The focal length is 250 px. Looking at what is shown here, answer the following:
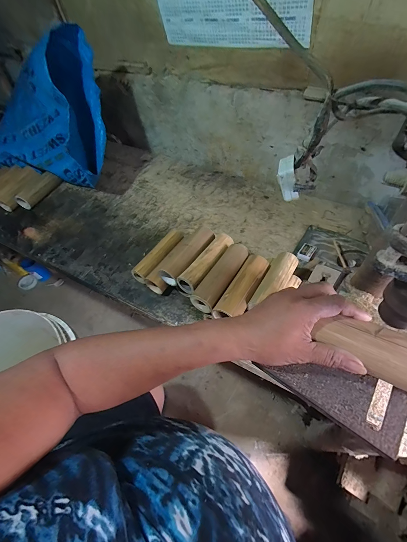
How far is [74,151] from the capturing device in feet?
2.663

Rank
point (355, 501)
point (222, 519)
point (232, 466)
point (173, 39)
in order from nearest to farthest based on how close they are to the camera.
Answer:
point (222, 519) < point (232, 466) < point (355, 501) < point (173, 39)

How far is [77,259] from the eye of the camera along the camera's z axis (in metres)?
0.762

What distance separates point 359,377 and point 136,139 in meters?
1.283

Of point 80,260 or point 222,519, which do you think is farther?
point 80,260

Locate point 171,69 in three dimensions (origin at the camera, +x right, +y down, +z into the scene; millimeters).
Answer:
(-117, -731, 899)

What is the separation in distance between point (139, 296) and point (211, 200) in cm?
45.0

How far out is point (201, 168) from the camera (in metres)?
1.075

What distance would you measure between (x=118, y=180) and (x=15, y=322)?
62.3cm

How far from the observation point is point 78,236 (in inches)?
31.95

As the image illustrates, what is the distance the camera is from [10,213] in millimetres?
896

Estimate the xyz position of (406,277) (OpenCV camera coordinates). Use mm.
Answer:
(147, 5, 179)

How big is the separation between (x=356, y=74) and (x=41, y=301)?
5.055ft

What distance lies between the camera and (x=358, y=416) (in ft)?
0.854

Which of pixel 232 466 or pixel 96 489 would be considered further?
pixel 232 466

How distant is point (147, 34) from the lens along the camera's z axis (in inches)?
34.39

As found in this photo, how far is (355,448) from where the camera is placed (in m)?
0.552

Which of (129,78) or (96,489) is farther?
(129,78)

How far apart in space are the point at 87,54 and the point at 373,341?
1.034 meters

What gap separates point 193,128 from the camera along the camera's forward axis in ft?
3.191

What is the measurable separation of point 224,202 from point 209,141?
0.902 ft

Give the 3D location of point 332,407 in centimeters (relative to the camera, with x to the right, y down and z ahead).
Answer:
(13.8, 14.7, 26.7)

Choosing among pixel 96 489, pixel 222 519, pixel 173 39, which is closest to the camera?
pixel 96 489
